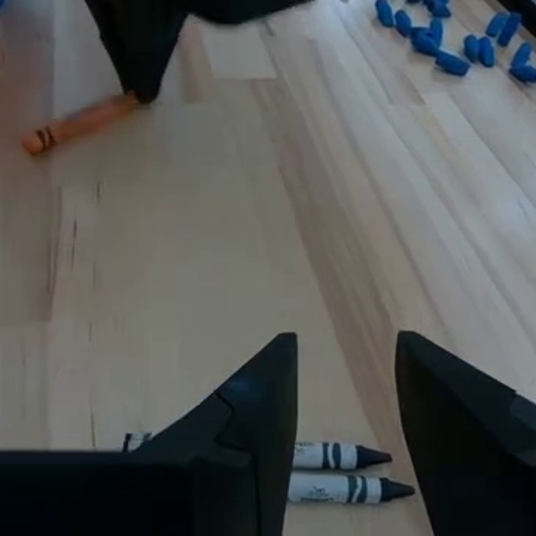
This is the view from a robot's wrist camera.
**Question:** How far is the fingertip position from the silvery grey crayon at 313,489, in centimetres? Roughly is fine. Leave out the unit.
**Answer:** 8

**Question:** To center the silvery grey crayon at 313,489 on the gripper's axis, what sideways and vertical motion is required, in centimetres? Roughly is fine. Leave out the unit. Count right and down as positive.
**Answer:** (-1, 7)

